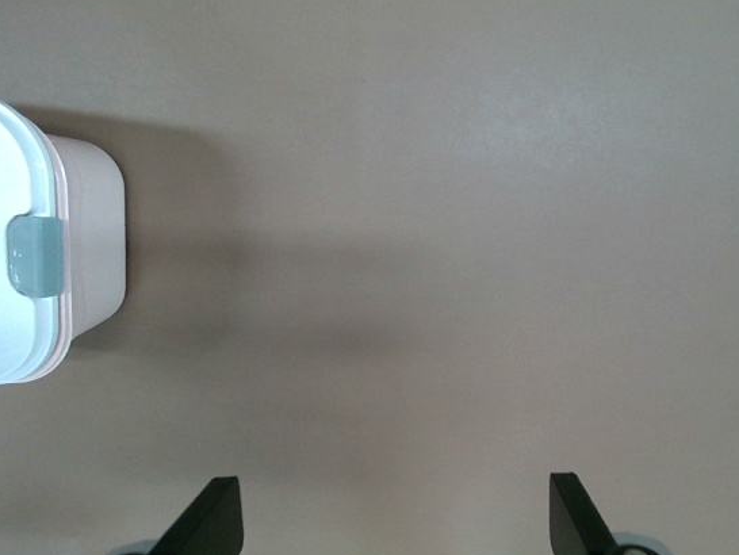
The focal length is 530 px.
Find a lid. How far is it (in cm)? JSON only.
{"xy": [29, 229], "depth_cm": 41.4}
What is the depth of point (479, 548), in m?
0.655
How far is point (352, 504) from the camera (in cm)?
64.5
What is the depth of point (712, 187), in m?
0.552
